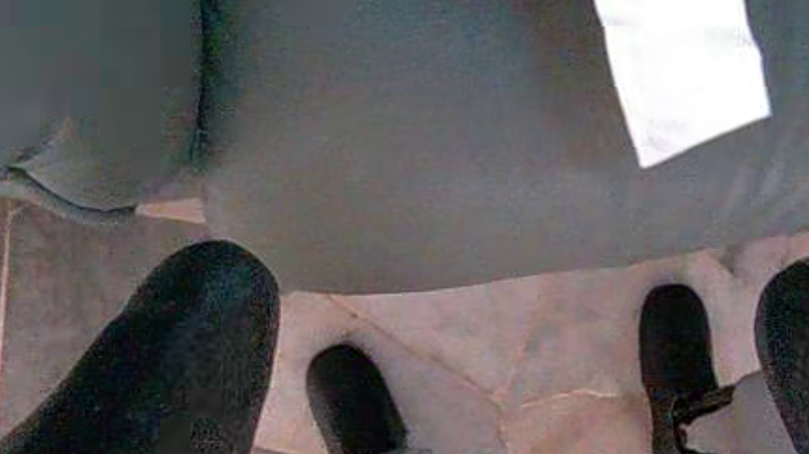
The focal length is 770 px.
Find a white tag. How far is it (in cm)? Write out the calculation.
Position in the image: (685, 66)
Edge pixels: (608, 49), (746, 15)
Apparent size = sqrt((746 - 608)^2 + (49 - 15)^2) = 142 px
True size ≈ 4.1 cm
Depth = focal length * true size / apparent size = 770 * 4.1 / 142 = 22.2 cm
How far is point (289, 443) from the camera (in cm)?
70.0
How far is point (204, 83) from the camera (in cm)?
23.5
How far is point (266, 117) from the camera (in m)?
0.236
